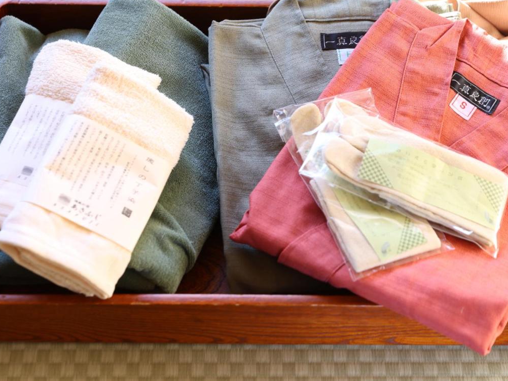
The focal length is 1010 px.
Input: Looking at the picture, what's the actual width of the cream colored towel seen at 68,237 (cm)?
Output: 11.0 cm
Input: Compute the real length of the clear plastic bag seen at 406,172. Measure in cm.
Output: 23.1 cm
